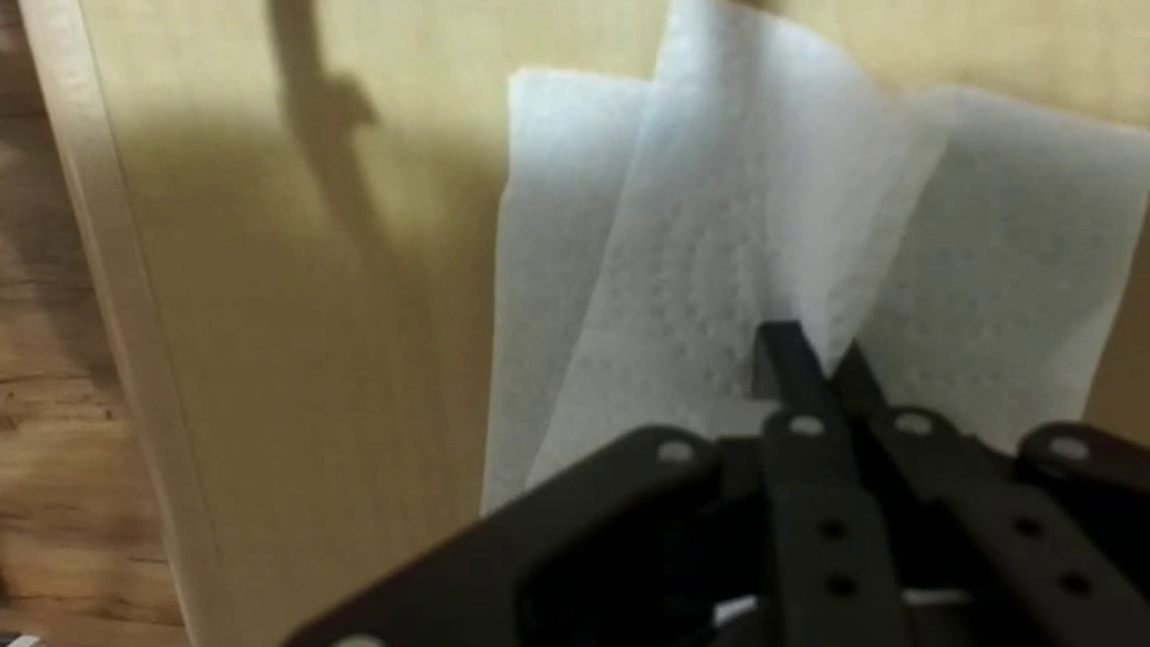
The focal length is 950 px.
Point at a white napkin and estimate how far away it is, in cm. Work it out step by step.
Location: (765, 160)
Opposite edges: (499, 245), (1123, 280)
Apparent size = sqrt((1123 - 499)**2 + (280 - 245)**2) = 625 px
True size ~ 11.1 cm
Depth = focal length * true size / apparent size = 950 * 11.1 / 625 = 16.9 cm
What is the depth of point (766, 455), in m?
0.122
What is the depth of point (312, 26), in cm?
18.2
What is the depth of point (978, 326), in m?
0.167
